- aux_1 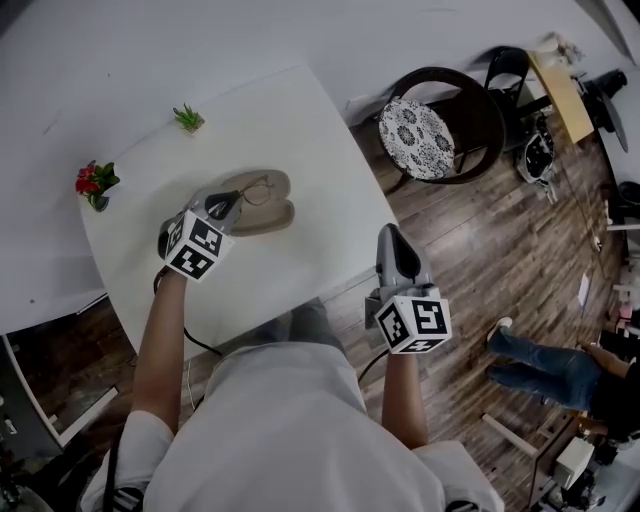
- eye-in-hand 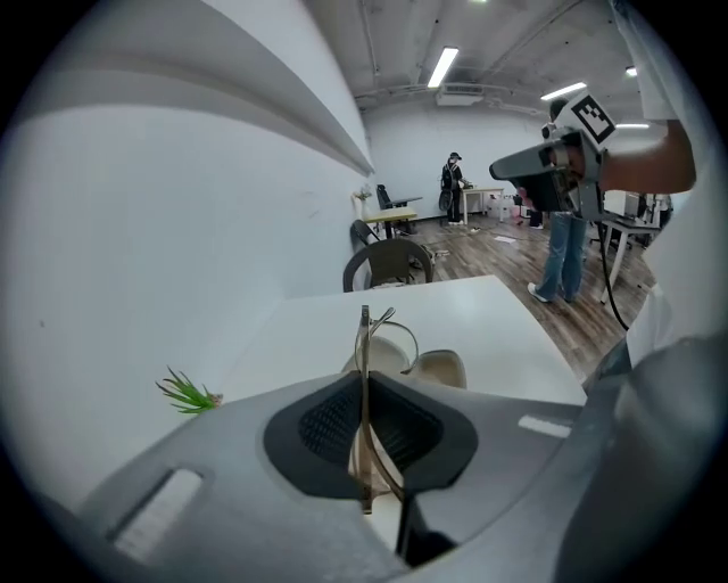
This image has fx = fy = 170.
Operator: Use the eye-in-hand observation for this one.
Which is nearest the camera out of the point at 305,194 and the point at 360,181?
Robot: For the point at 305,194 versus the point at 360,181, closer to the camera is the point at 305,194.
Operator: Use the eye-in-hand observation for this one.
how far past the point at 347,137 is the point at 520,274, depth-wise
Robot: Behind the point at 347,137, at a greater camera distance, sits the point at 520,274, by 0.38 m.
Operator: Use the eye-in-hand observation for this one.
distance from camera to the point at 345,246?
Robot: The distance from the camera to the point at 345,246 is 1.25 m.
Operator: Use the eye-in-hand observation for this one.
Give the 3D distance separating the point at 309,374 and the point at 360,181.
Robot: The Euclidean distance from the point at 309,374 to the point at 360,181 measures 2.63 m.
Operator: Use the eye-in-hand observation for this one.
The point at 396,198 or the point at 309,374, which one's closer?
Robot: Checking the point at 309,374 against the point at 396,198, the one with less depth is the point at 309,374.
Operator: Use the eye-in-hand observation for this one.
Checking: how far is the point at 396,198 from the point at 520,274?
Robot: The distance separating the point at 396,198 and the point at 520,274 is roughly 3.63 m.
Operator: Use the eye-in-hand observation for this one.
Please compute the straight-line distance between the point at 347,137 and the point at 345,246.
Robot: As the crow flies, the point at 347,137 to the point at 345,246 is 0.92 m.
